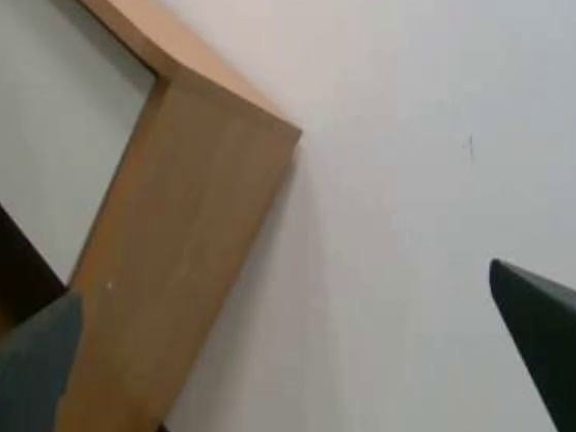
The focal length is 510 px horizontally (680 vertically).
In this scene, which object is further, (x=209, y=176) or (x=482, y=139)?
(x=482, y=139)

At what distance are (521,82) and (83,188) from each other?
1.598 ft

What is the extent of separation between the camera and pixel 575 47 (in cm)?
58.5

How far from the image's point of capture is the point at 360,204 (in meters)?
0.661

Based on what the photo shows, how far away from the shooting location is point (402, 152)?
64.4 cm

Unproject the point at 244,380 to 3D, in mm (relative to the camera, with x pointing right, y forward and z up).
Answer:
(-64, 718, -177)

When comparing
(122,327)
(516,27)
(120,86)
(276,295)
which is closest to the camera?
(120,86)

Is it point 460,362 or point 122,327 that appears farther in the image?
point 460,362

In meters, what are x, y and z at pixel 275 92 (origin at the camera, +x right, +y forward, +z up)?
(-0.019, 0.695, 0.125)

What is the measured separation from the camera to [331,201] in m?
0.673

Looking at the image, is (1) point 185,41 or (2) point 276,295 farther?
(2) point 276,295

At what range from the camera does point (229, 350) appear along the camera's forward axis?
2.377ft

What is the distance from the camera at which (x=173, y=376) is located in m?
0.695

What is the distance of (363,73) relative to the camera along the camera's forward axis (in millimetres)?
658

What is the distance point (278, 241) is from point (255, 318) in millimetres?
89

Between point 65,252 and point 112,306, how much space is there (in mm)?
70

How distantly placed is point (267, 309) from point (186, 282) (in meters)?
0.164

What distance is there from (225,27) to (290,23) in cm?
9.5

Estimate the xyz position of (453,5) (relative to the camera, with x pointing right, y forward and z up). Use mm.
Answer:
(194, 625, 187)

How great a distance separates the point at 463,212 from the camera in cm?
62.3

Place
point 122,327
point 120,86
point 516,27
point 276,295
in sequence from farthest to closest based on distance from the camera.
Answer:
point 276,295 → point 516,27 → point 122,327 → point 120,86

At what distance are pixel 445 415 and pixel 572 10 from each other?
0.376 meters

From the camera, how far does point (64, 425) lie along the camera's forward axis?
0.478 meters
